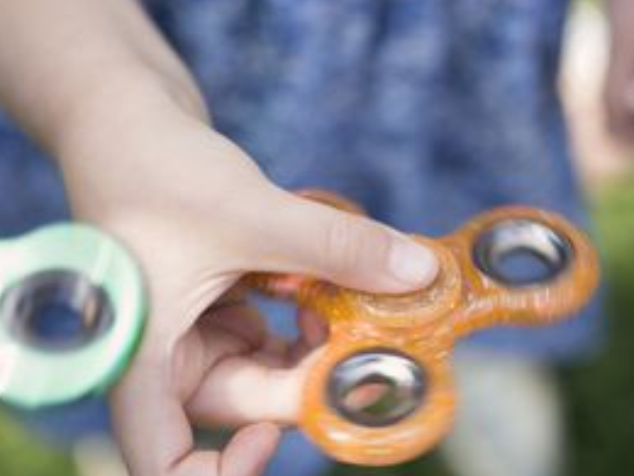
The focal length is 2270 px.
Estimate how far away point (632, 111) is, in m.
0.635
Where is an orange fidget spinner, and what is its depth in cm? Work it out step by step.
Position in the image: (425, 325)
Edges: (301, 421), (571, 225)
Apparent size = sqrt((571 - 301)^2 + (421 - 225)^2) = 334 px
Actual size ≈ 6.6 cm
Depth = focal length * actual size / apparent size = 2270 * 6.6 / 334 = 44.9 cm
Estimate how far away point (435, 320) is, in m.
0.453
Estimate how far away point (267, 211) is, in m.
0.435
